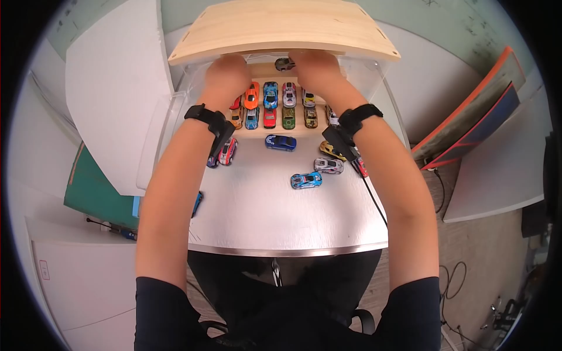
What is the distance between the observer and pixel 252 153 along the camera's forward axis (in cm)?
40.0

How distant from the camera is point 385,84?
1.510ft

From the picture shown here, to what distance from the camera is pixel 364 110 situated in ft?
0.723

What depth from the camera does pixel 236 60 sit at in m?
0.276

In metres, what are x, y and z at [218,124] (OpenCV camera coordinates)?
(-0.098, -0.080, 0.260)

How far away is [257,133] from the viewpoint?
1.321 feet

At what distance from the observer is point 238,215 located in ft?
1.316

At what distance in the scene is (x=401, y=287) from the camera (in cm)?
15.6

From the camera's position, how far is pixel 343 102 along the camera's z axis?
0.774 ft

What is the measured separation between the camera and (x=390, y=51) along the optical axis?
0.559 ft
